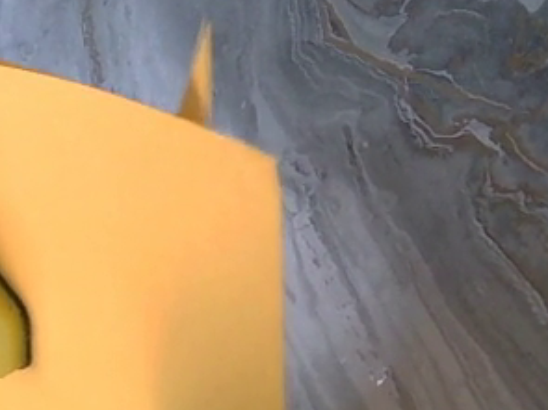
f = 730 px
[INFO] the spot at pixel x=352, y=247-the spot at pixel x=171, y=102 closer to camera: The spot at pixel x=352, y=247.
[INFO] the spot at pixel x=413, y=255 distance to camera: 170 mm.
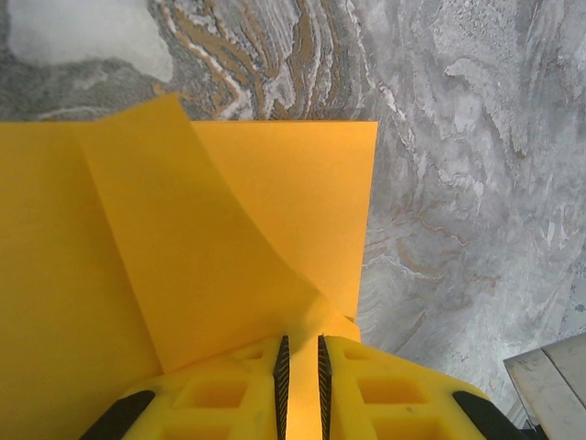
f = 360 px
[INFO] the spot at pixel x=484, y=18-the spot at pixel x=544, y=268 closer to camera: The spot at pixel x=484, y=18.
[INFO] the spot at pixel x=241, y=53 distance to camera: 68 mm.
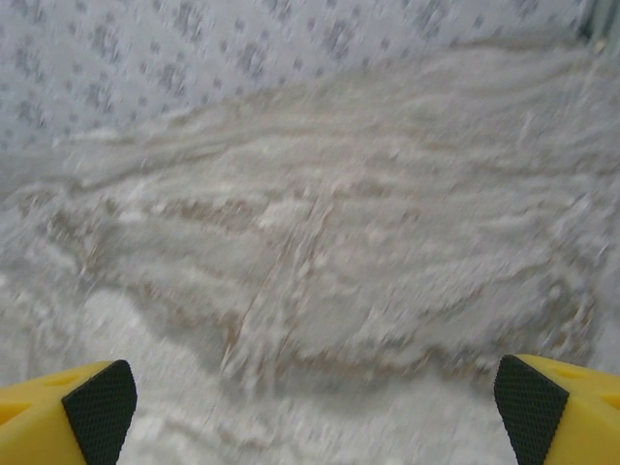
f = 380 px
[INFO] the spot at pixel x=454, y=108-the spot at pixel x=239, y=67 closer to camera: The spot at pixel x=454, y=108.
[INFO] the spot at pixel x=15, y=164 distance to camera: 548 mm.
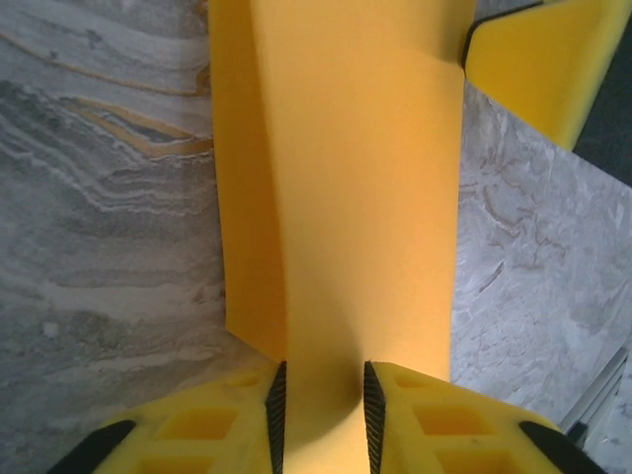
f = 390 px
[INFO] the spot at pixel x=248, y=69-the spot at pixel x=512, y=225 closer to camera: The spot at pixel x=248, y=69.
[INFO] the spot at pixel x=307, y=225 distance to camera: 92 mm.
